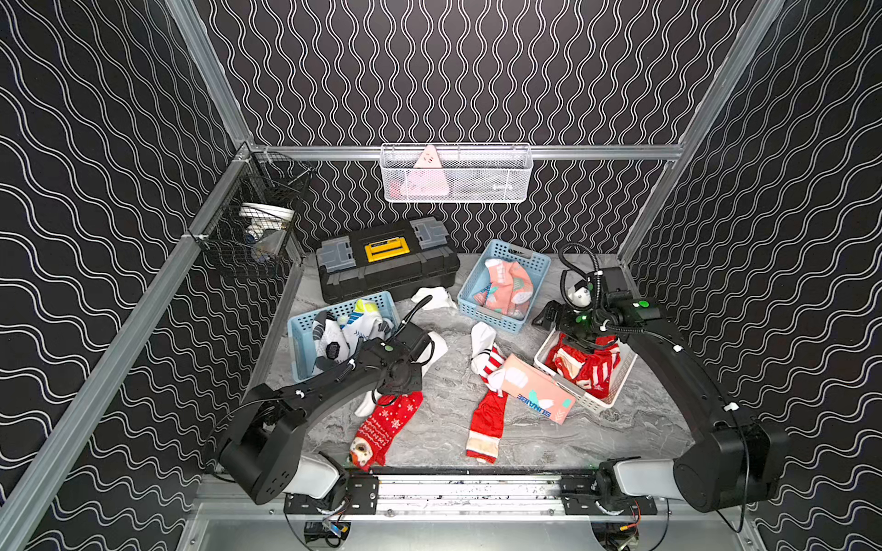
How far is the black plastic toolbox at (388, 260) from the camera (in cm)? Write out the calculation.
True span ≈ 21.1 cm
Opposite edges: (382, 225), (393, 294)
Span in the image = √((393 - 382)² + (294 - 225)²) = 70 px
Focal length ≈ 340 px
Distance from the camera = focal length × true span / span in the image = 340 × 21.1 / 70 = 102.5 cm
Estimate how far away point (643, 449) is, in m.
0.830
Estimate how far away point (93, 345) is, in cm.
52.8
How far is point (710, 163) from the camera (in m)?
0.878
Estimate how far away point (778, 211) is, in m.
0.672
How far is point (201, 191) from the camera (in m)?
0.781
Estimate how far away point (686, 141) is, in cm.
91.8
